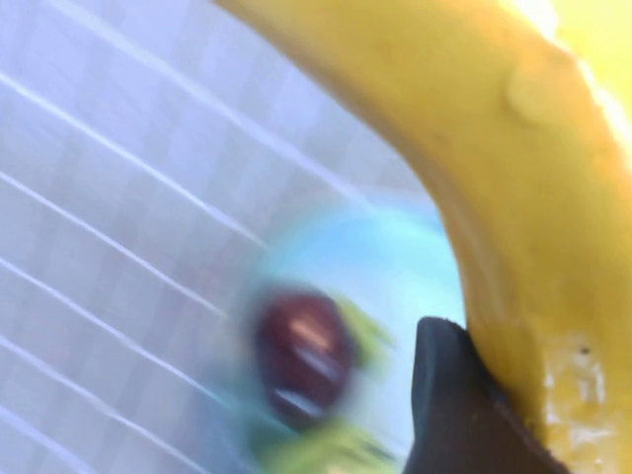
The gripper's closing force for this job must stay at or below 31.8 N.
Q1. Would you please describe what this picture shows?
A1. A yellow banana appears close to the camera beside a dark gripper finger, with a blurry light blue dish holding a dark red object and yellow-green items on a pale surface with white lines behind it.

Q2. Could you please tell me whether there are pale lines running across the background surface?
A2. Yes, there are.

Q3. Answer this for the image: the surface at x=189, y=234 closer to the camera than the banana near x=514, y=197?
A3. No

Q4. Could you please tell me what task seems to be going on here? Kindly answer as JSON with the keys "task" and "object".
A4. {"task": "moving a piece of fruit near a light blue dish", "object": "banana"}

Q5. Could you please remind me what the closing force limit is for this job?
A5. The closing force limit is 31.8 N.

